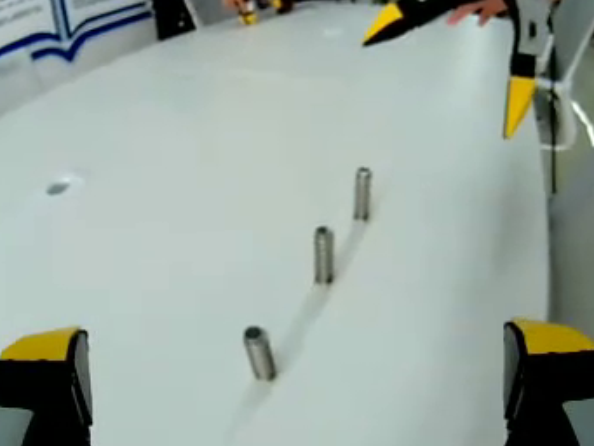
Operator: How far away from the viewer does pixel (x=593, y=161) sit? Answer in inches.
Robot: I'd estimate 12.1 in.
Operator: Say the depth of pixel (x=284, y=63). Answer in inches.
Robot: Estimated at 32.0 in.
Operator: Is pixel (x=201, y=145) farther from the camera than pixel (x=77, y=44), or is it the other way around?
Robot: The farther one is pixel (x=77, y=44).
